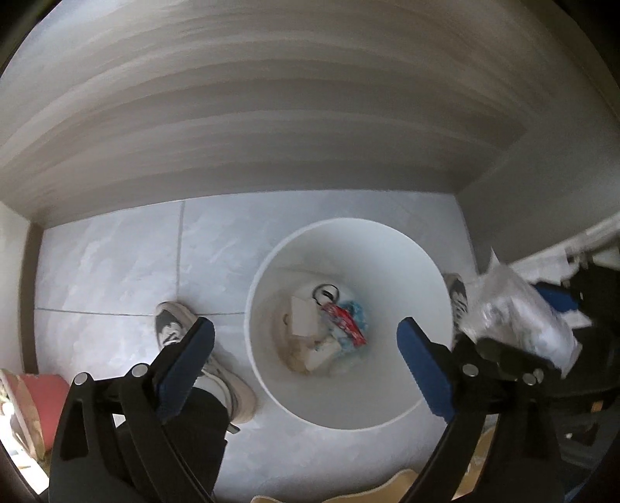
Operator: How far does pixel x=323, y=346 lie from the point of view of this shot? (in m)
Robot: Pixel x=323, y=346 sits about 0.448 m away.
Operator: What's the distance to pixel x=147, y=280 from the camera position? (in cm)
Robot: It's about 47.9 cm away.
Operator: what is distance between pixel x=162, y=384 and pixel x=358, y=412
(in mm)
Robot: I'd say 261 mm.
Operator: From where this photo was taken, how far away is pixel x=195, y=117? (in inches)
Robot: It's about 11.9 in away.
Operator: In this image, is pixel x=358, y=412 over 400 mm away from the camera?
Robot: no
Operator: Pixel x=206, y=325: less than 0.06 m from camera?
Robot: no
